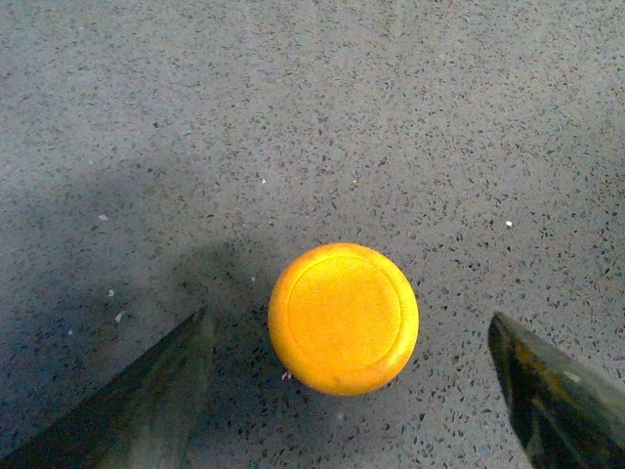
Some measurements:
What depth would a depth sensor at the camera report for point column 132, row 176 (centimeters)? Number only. 19.6
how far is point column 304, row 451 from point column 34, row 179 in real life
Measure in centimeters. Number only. 18.4
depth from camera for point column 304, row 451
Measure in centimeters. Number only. 14.4
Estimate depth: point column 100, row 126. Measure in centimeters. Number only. 20.9
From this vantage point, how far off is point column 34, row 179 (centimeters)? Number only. 19.6
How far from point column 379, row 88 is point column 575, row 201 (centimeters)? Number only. 11.5
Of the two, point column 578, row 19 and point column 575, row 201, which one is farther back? point column 578, row 19
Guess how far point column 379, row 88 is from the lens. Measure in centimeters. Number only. 21.4
